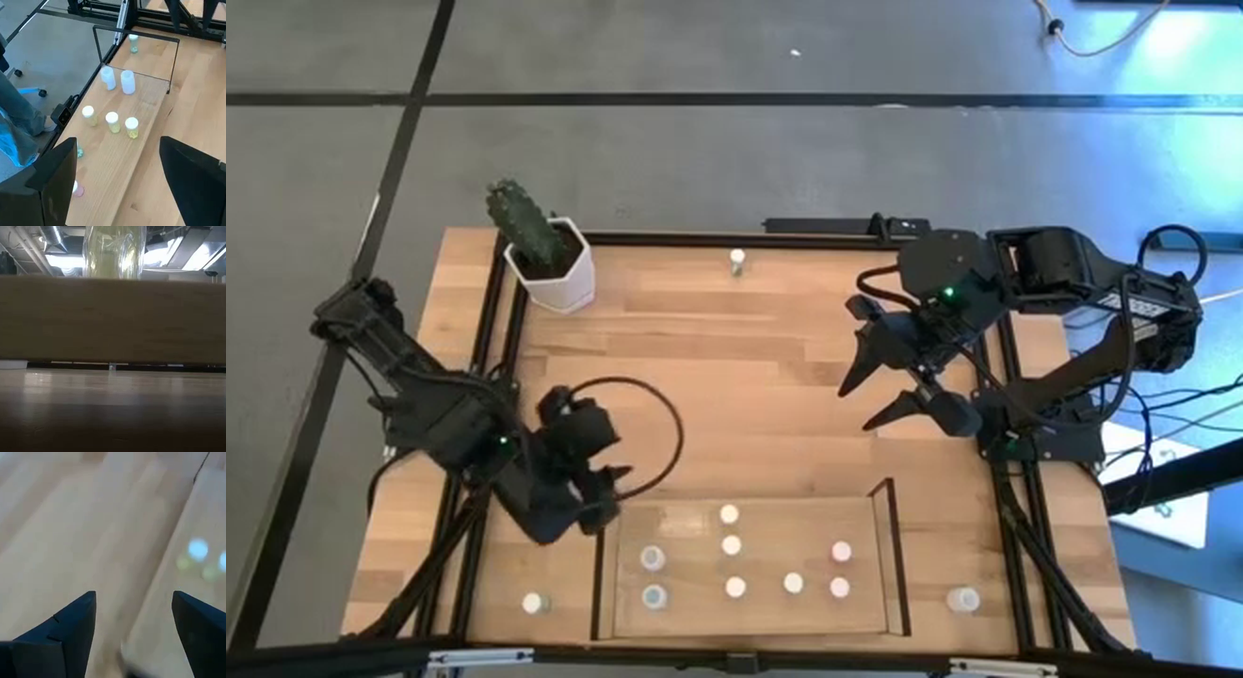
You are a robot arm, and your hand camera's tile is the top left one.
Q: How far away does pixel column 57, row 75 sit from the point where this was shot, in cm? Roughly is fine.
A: Approx. 188 cm.
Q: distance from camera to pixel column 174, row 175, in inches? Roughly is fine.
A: Approx. 4 in.
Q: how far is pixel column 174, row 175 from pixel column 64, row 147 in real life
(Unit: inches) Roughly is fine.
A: Approx. 2 in.
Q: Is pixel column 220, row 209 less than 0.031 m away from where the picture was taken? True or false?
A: False.
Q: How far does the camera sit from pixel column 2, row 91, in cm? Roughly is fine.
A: Approx. 102 cm.
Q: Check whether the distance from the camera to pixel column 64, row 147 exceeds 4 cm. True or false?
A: True.
